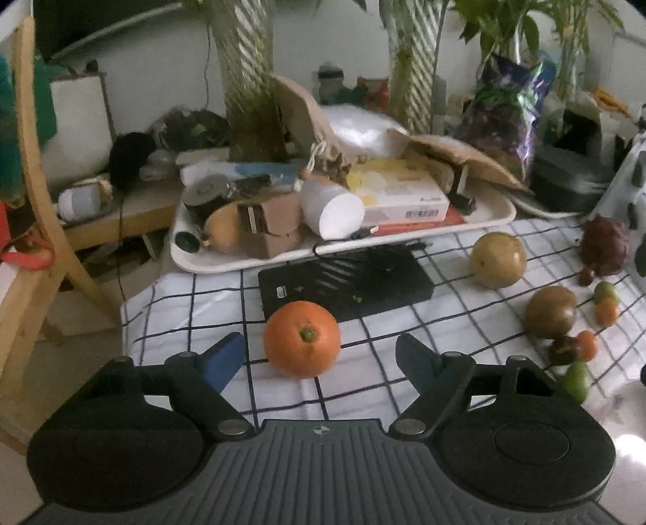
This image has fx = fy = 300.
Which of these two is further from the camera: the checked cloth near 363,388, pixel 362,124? pixel 362,124
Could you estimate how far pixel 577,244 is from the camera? around 30.1 cm
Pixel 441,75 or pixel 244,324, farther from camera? pixel 441,75
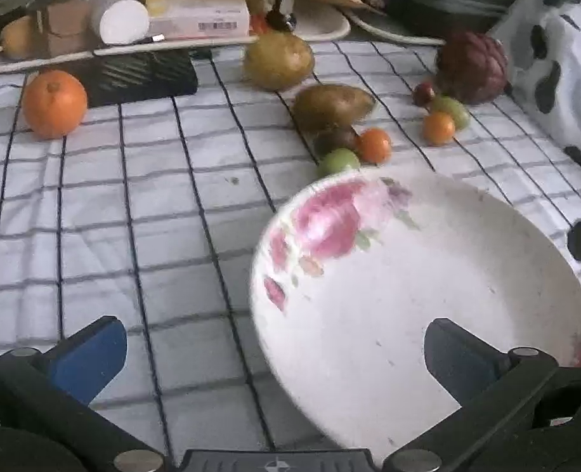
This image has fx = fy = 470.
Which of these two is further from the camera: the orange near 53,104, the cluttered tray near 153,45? the cluttered tray
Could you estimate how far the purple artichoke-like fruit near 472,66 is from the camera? around 40.5 cm
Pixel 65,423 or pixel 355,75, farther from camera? pixel 355,75
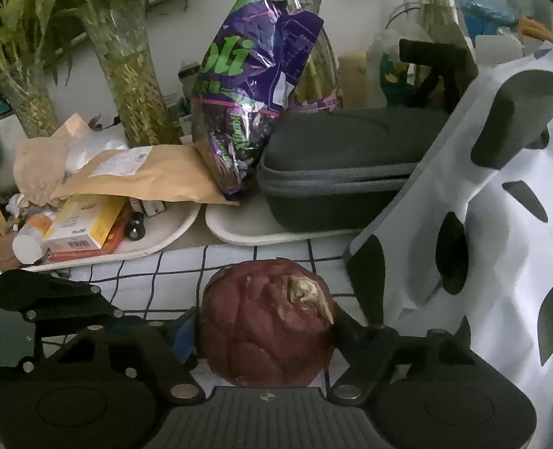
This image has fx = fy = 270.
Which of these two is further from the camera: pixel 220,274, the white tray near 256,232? the white tray near 256,232
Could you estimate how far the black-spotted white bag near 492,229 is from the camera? around 10.0 cm
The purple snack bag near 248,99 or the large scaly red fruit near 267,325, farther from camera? the purple snack bag
